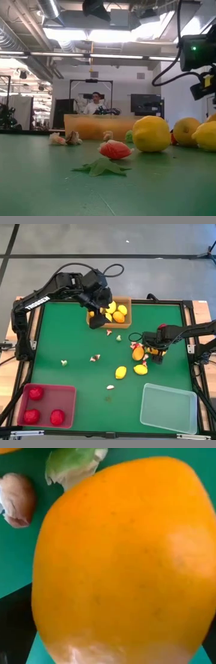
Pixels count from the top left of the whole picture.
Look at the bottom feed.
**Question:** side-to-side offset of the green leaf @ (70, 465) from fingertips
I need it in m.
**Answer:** 0.020 meters left

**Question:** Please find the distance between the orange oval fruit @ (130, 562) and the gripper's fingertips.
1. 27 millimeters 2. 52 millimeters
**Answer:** 2. 52 millimeters

